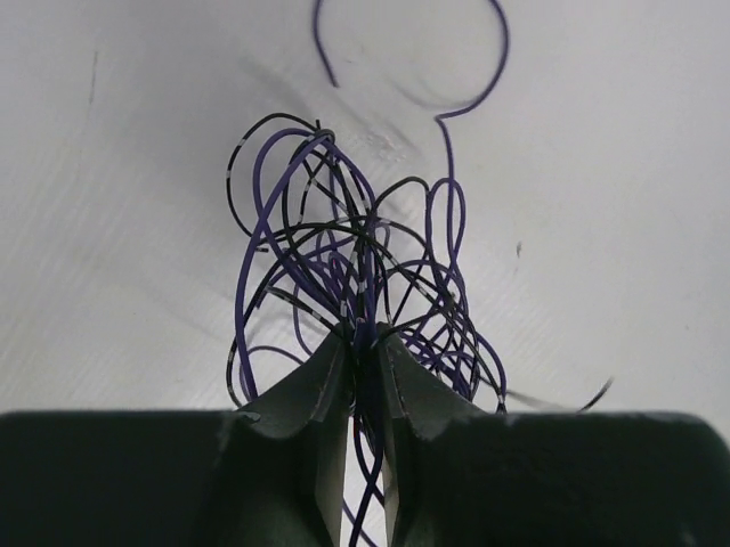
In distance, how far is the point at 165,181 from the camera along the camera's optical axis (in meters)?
0.169

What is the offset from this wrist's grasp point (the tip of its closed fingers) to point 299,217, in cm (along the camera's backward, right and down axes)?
(-3.5, -2.6, -4.3)

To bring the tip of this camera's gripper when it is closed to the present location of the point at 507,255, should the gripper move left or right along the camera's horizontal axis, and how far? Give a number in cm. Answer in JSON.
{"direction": "right", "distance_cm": 6.9}

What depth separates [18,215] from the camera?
0.534 feet

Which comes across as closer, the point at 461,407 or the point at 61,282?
the point at 461,407

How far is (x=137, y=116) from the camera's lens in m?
0.158

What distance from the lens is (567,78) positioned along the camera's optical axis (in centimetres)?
18.6

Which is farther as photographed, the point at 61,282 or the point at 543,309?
the point at 543,309

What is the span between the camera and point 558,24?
17.7 centimetres

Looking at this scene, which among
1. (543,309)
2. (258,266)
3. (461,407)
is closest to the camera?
(461,407)

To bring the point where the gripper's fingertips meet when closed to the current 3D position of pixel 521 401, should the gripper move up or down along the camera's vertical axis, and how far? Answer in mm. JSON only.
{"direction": "down", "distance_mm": 53}

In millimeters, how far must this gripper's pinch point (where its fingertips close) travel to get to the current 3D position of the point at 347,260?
42

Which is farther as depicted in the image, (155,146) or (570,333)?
(570,333)

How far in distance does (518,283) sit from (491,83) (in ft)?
0.312

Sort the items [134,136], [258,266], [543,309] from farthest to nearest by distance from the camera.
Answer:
[543,309] → [258,266] → [134,136]

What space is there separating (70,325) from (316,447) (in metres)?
0.166

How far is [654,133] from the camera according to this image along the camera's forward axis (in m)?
0.206

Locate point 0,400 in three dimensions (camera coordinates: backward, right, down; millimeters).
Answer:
(-191, -158, 52)

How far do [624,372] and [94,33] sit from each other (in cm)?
30.6

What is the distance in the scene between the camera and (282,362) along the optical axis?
0.212 meters

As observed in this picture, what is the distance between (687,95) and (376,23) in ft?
0.485

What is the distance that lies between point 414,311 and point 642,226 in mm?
126

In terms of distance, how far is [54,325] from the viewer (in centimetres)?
18.2

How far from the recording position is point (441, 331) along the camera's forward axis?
0.216m

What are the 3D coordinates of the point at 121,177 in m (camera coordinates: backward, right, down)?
(-0.165, -0.092, -0.038)

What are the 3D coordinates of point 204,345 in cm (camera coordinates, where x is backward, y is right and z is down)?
(-20.0, -7.3, 2.9)

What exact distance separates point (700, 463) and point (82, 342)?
21.3cm
